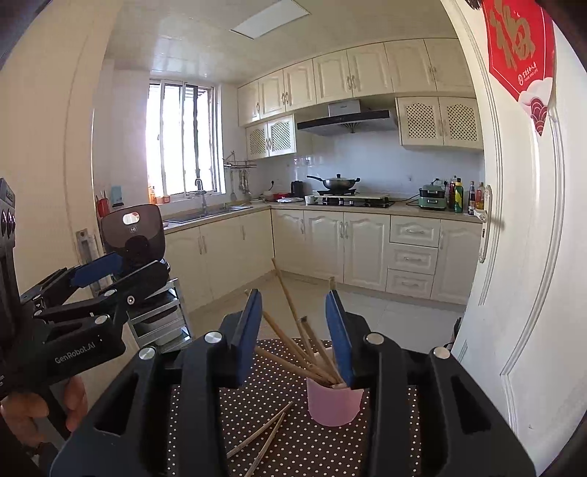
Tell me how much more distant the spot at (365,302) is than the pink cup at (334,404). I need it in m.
1.53m
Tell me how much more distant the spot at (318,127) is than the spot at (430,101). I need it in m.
0.55m
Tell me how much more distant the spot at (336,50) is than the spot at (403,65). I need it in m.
0.26m
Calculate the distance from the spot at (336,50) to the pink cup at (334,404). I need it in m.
2.41m
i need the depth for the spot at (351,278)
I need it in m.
1.96m
